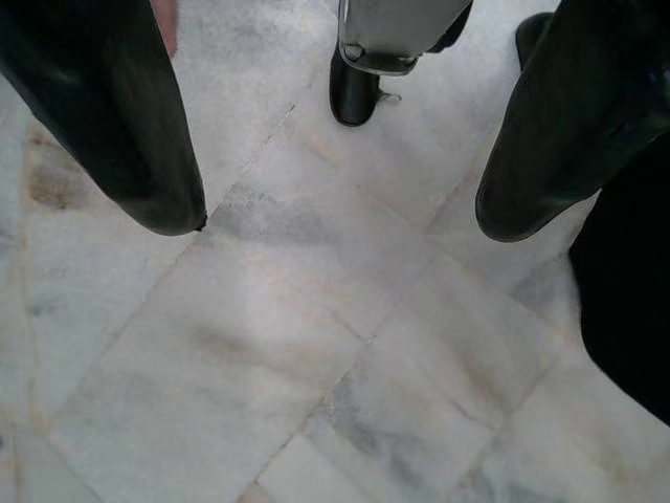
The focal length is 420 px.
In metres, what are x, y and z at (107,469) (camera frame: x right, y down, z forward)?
(-0.366, 0.338, 0.668)

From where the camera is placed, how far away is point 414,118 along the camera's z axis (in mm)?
614

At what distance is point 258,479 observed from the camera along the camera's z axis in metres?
0.680

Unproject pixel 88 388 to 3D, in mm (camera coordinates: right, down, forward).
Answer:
(-387, 201, 651)

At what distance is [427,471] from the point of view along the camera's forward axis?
690mm

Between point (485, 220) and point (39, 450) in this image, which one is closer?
point (485, 220)

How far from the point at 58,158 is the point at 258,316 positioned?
37.5cm

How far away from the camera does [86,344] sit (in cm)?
64.4

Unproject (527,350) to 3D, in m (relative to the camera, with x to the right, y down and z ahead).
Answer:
(0.313, 0.147, 0.676)

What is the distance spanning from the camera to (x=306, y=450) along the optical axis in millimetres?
677

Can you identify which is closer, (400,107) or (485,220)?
(485,220)

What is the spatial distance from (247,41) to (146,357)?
498mm

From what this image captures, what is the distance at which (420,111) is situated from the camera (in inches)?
24.12

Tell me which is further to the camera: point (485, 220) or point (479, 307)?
point (479, 307)

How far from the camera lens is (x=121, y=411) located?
2.157ft

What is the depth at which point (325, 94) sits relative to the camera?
599 mm

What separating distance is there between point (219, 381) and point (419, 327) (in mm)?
328

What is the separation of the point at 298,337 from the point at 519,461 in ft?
1.400

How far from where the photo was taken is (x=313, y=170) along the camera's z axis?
2.031 feet

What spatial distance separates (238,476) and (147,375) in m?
0.221

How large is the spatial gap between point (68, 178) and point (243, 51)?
0.318 metres
